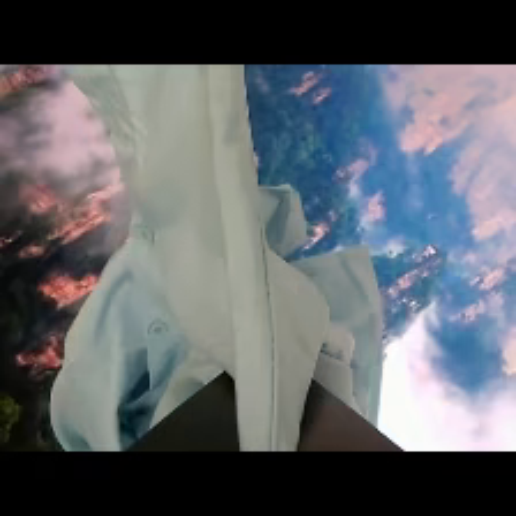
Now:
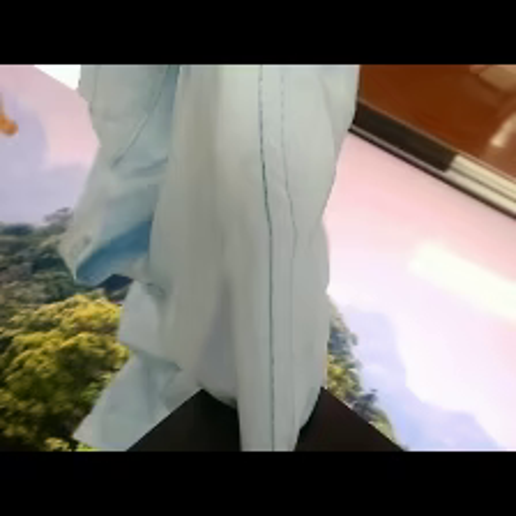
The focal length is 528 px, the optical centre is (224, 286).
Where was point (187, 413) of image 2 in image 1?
on the gripper
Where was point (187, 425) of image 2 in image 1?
on the gripper
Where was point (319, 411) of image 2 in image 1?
on the gripper
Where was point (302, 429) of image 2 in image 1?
on the gripper
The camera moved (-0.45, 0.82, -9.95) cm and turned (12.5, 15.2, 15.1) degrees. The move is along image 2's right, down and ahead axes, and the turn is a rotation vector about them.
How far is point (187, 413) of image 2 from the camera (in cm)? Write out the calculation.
In image 1: it moves with the camera, so can't triangulate
Depth by eye ≈ 11.7 cm
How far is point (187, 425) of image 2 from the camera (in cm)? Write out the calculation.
In image 1: it moves with the camera, so can't triangulate
Depth by eye ≈ 11.1 cm
